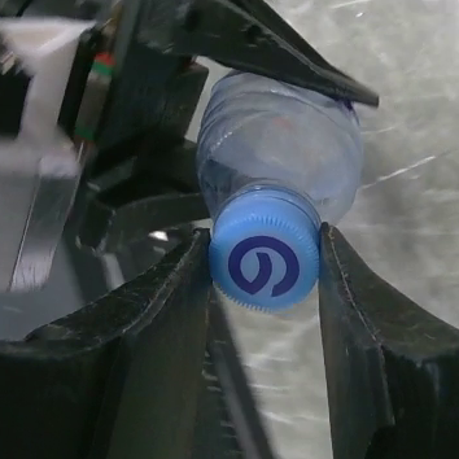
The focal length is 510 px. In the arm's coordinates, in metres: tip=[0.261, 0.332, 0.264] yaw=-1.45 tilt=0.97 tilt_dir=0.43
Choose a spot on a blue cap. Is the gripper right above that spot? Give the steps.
Blue cap: at (266, 265)
Going straight down, the gripper lands at: (263, 239)
Error right in the picture ≈ 0.005 m
Error up in the picture ≈ -0.006 m
Picture right, in the arm's axes = (cos(yaw), sin(yaw)) = (cos(-1.45), sin(-1.45)) = (0.121, -0.993)
Picture up, in the arm's axes = (-sin(yaw), cos(yaw)) = (0.993, 0.121)
Move = error right × picture right + error up × picture up = 0.005 × (0.121, -0.993) + (-0.006) × (0.993, 0.121) = (-0.005, -0.006) m
Goal = tip + move = (0.261, 0.332) + (-0.005, -0.006) = (0.256, 0.326) m
Distance to move = √((-0.005)² + (-0.006)²) = 0.008 m
Lined up (within 0.02 m)? 0.008 < 0.02, so yes
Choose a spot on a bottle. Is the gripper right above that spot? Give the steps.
Bottle: at (279, 147)
Going straight down, the gripper lands at: (263, 239)
Error right in the picture ≈ -0.009 m (measured in the arm's xy plane; from this camera angle, the point appears right of the landing spot)
Error up in the picture ≈ 0.029 m
Picture right, in the arm's axes = (cos(yaw), sin(yaw)) = (cos(-1.45), sin(-1.45)) = (0.121, -0.993)
Picture up, in the arm's axes = (-sin(yaw), cos(yaw)) = (0.993, 0.121)
Move = error right × picture right + error up × picture up = -0.009 × (0.121, -0.993) + 0.029 × (0.993, 0.121) = (0.028, 0.012) m
Goal = tip + move = (0.261, 0.332) + (0.028, 0.012) = (0.289, 0.344) m
Distance to move = √(0.028² + 0.012²) = 0.030 m
Lined up (within 0.02 m)? 0.030 ≥ 0.02, so no
